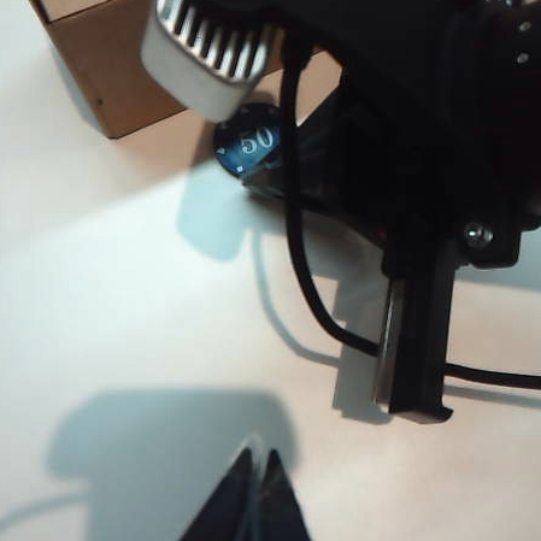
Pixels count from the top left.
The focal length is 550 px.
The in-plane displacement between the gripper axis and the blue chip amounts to 21 millimetres left and 7 millimetres up.
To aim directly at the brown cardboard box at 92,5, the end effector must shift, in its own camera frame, up.
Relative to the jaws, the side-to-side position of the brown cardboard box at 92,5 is 64 millimetres left.
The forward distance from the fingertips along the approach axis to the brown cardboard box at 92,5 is 133 millimetres.
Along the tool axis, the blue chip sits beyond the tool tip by 169 millimetres.
